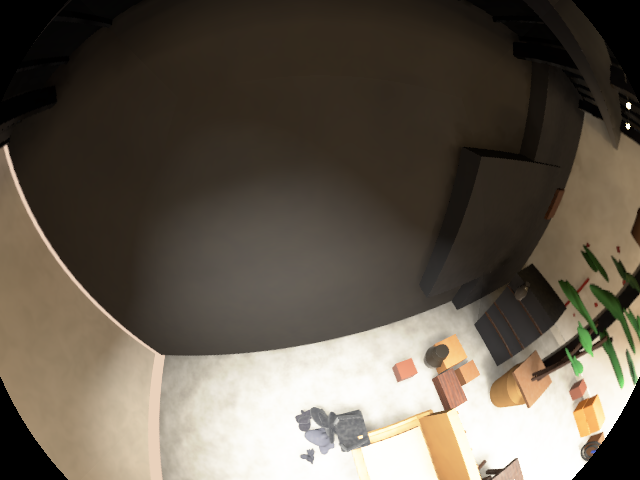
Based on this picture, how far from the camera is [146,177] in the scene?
3.484ft

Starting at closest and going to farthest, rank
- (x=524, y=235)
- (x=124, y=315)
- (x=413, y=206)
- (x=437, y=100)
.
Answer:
(x=437, y=100)
(x=413, y=206)
(x=124, y=315)
(x=524, y=235)

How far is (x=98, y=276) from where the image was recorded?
4.654ft

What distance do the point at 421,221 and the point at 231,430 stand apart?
3.698 metres

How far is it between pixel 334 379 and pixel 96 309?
3787 millimetres

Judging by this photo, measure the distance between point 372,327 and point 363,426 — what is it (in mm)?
1710

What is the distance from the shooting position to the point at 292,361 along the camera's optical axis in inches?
112.77

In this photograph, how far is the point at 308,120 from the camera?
1123mm

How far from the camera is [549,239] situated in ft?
7.902

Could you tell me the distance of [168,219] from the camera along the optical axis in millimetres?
1306

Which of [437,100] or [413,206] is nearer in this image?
[437,100]

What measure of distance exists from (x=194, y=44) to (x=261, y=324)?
2802 mm

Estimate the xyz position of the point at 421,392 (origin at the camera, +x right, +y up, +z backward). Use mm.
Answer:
(1491, -2240, -2251)

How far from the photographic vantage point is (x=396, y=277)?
7.693 feet

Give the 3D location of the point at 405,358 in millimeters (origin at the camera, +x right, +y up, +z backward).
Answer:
(1335, -1850, -2724)

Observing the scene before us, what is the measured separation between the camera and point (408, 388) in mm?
2343

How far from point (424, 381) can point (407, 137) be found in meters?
3.203

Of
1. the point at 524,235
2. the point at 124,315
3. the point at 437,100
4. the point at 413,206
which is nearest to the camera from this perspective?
the point at 437,100

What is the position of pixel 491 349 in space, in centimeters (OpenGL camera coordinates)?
(294.8, -188.2, -239.2)

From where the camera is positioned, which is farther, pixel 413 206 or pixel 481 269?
pixel 481 269

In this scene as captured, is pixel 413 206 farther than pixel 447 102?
Yes

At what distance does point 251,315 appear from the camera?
226.4cm

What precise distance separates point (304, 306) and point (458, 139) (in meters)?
2.310
